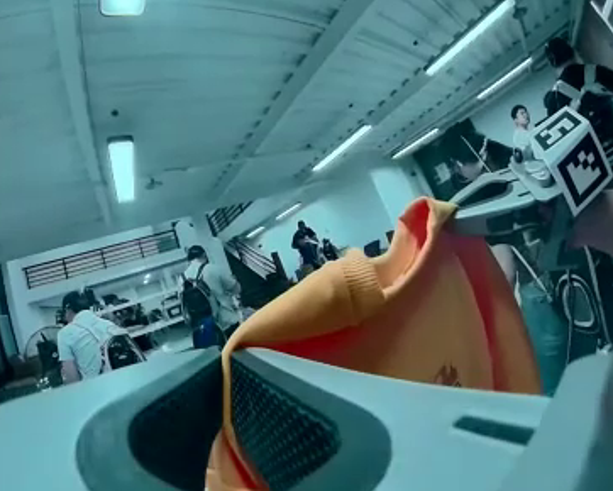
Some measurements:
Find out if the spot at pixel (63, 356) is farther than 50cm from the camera yep
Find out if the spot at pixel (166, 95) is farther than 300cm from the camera nope
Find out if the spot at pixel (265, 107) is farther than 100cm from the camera yep
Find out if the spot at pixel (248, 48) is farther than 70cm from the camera yep
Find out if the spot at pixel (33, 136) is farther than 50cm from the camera yep
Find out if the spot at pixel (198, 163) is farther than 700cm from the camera nope
